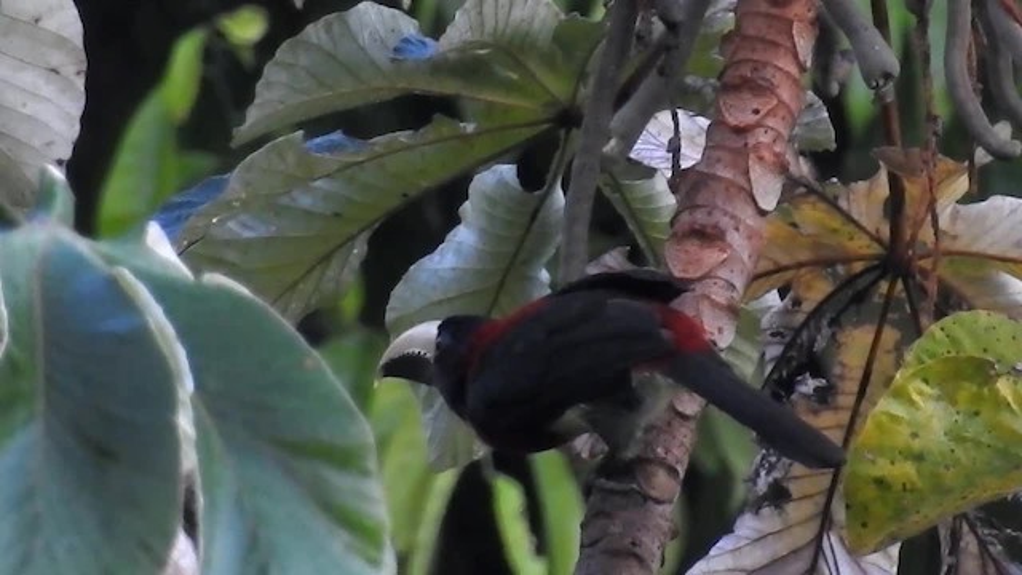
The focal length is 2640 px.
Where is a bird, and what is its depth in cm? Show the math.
Position in the image: (591, 371)
Edge pixels: (387, 348), (843, 451)
Span in pixels = √((843 − 387)² + (451 − 348)²) = 467 px
Real span ≈ 36.0 cm
Distance from the camera = focal length × real span / span in pixels = 2640 × 36.0 / 467 = 203.5 cm
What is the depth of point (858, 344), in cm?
216.7
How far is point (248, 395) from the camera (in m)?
1.560
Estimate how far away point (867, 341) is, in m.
2.163
